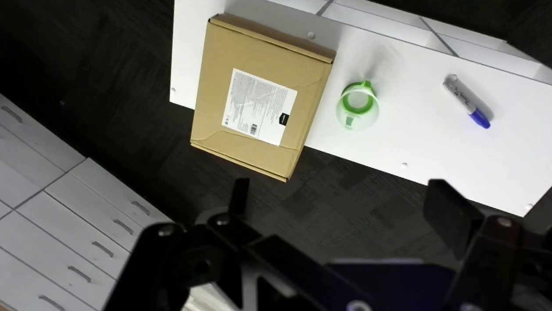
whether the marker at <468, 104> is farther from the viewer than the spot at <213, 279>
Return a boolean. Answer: true
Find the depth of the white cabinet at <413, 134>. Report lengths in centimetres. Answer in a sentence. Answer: The distance from the camera to the white cabinet at <413, 134> is 72.2cm.
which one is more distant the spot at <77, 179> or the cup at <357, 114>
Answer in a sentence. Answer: Depth comparison of the spot at <77, 179> and the cup at <357, 114>: the farther is the spot at <77, 179>.
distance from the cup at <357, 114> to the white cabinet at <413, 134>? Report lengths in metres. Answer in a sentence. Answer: The Euclidean distance from the cup at <357, 114> to the white cabinet at <413, 134> measures 0.134m.
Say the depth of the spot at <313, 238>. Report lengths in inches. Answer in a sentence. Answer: Along the camera's viewing axis, the spot at <313, 238> is 71.8in out.
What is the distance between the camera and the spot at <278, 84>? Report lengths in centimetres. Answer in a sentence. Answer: Measured from the camera, the spot at <278, 84> is 65.2cm away.
